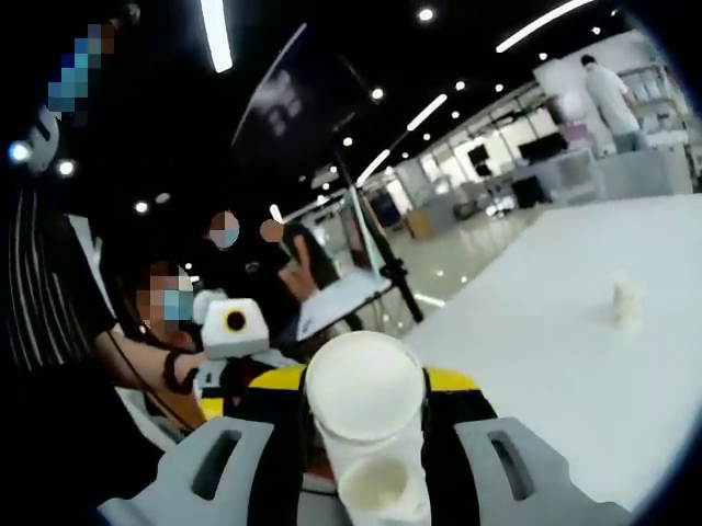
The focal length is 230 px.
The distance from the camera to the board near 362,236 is 0.559 meters.
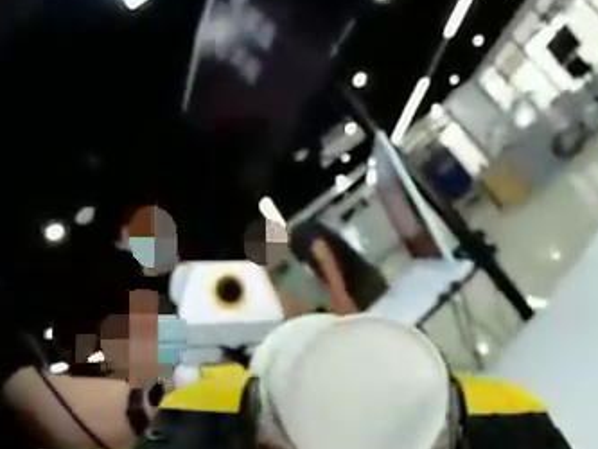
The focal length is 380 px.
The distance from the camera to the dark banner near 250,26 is 0.645 meters.
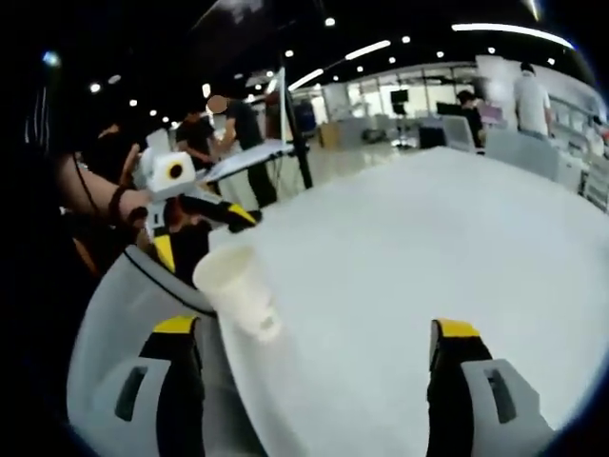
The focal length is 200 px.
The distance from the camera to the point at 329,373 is 0.171 meters.
